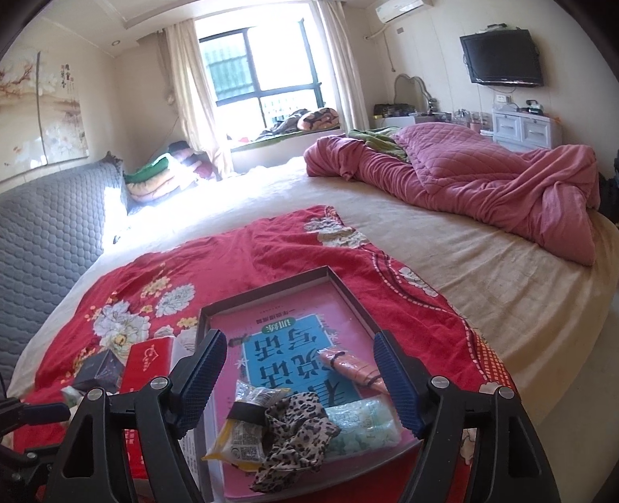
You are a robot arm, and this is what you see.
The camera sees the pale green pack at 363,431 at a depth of 161 mm.
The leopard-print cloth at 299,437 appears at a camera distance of 147 mm.
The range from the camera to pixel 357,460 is 155 mm.
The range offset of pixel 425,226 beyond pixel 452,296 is 214 mm.
